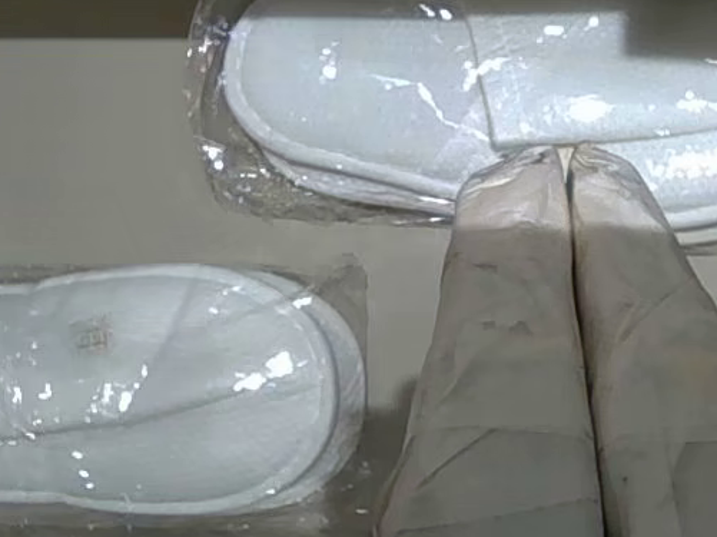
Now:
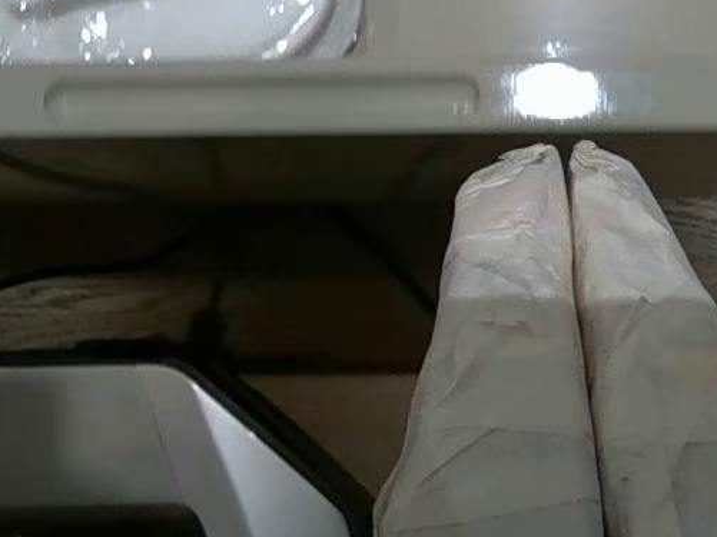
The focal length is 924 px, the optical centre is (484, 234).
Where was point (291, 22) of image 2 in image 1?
[290, 452]
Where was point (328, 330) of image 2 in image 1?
out of view
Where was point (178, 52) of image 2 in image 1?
[171, 487]
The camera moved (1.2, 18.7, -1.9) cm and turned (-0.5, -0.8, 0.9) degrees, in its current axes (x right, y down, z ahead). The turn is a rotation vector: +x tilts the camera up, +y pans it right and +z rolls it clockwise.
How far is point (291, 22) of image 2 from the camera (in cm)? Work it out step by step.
In image 1: (290, 452)
Lens distortion: small
Without the rotation = (290, 452) rotated by (0.5, 0.8, -0.9) degrees = (307, 446)
Parallax in y = 446 - 22 = 424 px
Pixels from centre = 446 - 234 = 212 px
Depth = (focal length * move down - pixels from centre * move ahead) / parallax = (924 * 18.7 - 212 * (-1.9)) / 424 = (17278.8 - (-402.8)) / 424 = 17681.6 / 424 = 41.7 cm
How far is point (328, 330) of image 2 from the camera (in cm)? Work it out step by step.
In image 1: out of view, so can't triangulate
Depth by eye: about 81.2 cm
